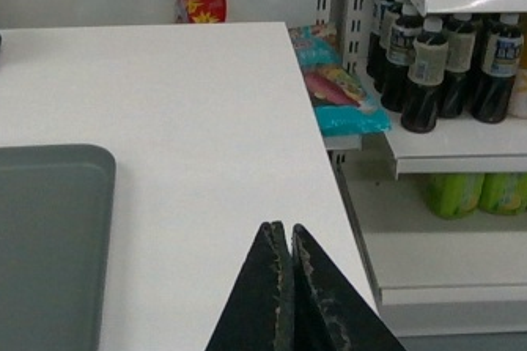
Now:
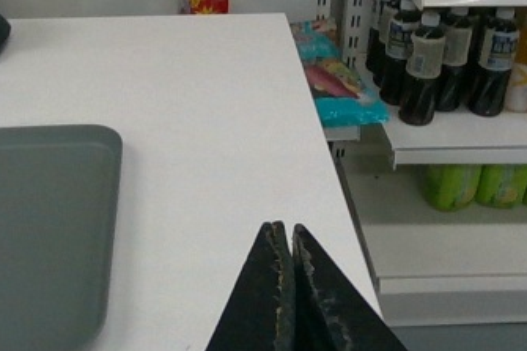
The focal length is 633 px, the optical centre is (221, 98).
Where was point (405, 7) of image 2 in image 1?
[406, 12]
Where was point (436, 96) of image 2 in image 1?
[439, 103]
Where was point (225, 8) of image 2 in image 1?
[223, 14]
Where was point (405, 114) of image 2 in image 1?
[407, 121]
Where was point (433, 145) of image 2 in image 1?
[436, 154]
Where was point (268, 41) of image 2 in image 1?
[267, 51]
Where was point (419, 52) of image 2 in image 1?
[421, 59]
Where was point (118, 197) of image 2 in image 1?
[111, 222]
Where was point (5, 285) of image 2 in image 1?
out of view
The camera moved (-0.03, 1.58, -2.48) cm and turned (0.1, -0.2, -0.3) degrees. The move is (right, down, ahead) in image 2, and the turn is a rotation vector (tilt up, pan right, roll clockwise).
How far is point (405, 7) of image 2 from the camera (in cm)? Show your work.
Match in image 1: (406, 12)
Lens distortion: small
With the camera's turn undone = (406, 12) rotated by (-0.1, 0.2, 0.3) degrees = (409, 14)
Disparity in y = 14 − 7 = 7 px, too small to triangulate
Depth by eye ≈ 115.1 cm
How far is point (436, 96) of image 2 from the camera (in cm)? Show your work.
Match in image 1: (439, 103)
Lens distortion: small
With the camera's turn undone = (439, 103) rotated by (-0.1, 0.2, 0.3) degrees = (441, 105)
Disparity in y = 105 − 96 = 9 px, too small to triangulate
Depth by eye ≈ 118.6 cm
